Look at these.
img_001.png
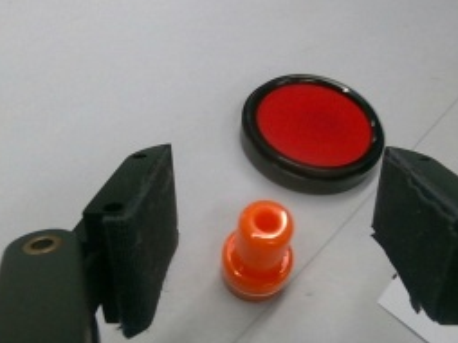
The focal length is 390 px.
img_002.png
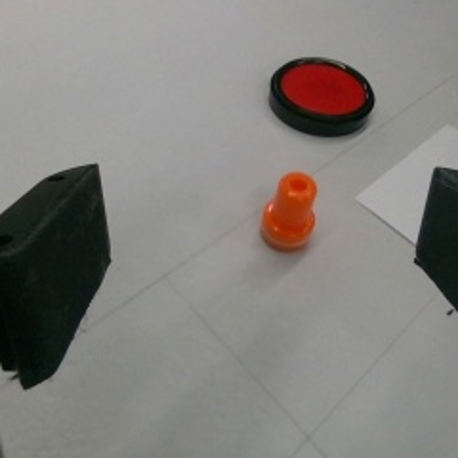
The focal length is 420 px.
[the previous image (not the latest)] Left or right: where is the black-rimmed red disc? right
